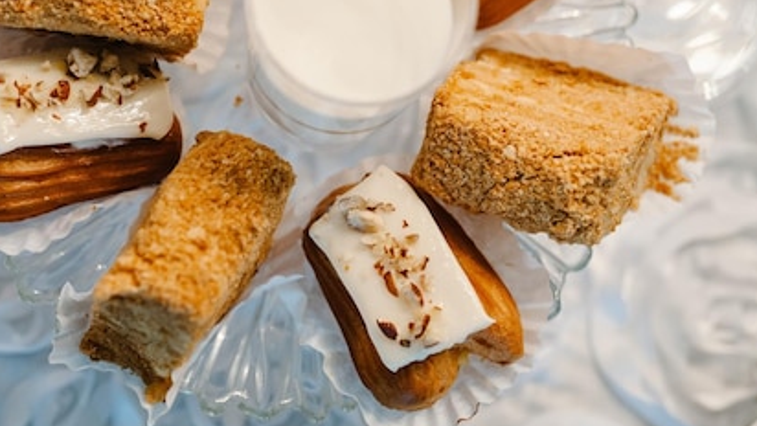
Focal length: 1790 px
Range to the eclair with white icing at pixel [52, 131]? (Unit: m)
about 0.541m
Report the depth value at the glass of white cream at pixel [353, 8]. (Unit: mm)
about 564mm
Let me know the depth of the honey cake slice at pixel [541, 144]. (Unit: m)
about 0.544m
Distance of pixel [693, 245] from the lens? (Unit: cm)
about 63.1cm
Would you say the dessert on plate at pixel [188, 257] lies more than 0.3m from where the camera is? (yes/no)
yes
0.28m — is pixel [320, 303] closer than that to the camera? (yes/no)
no
